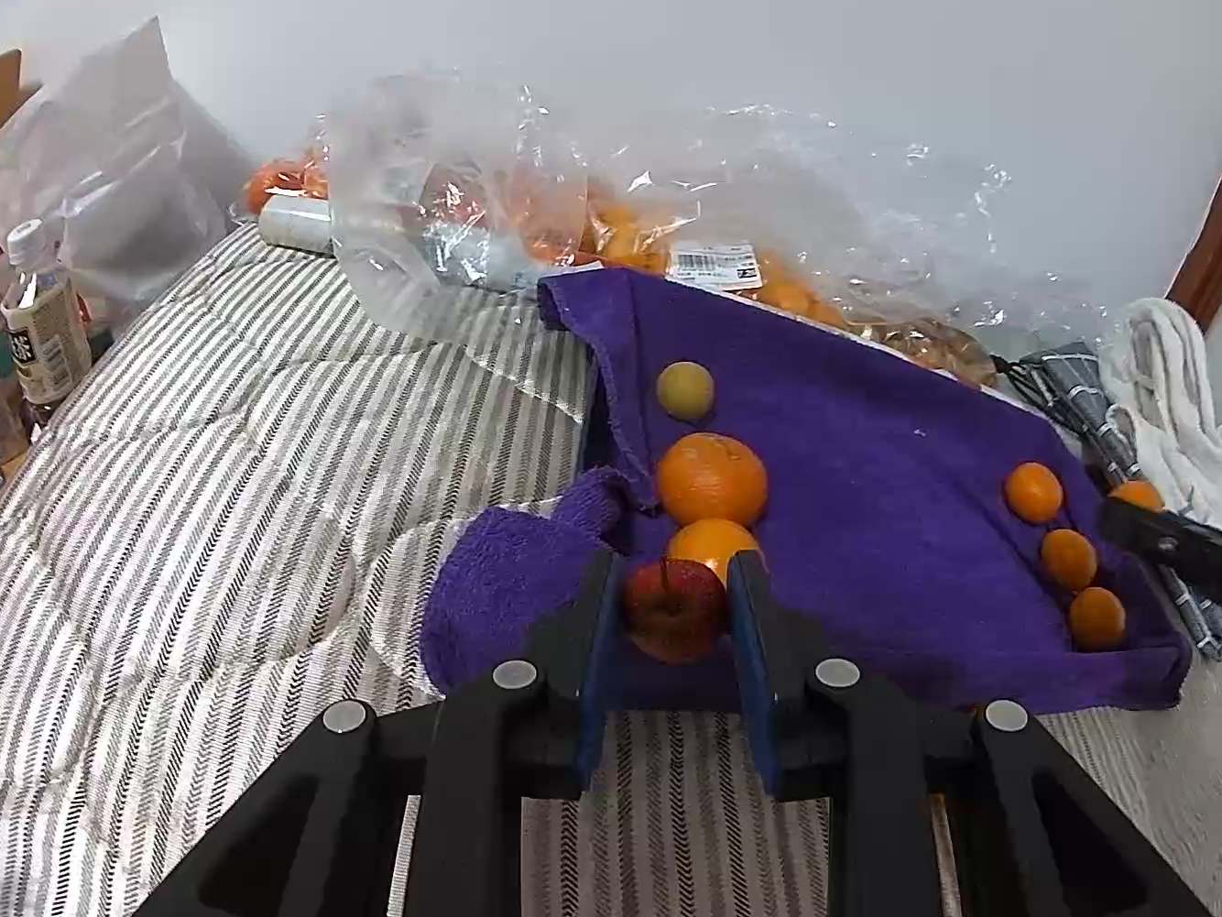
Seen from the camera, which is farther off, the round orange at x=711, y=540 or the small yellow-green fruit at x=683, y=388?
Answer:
small yellow-green fruit
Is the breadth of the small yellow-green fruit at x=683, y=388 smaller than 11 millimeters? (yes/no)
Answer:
no
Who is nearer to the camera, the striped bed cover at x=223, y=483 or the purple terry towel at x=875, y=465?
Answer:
striped bed cover
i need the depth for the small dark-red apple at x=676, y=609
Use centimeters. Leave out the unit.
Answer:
10
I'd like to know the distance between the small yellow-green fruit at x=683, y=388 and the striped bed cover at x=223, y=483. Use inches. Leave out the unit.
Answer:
8
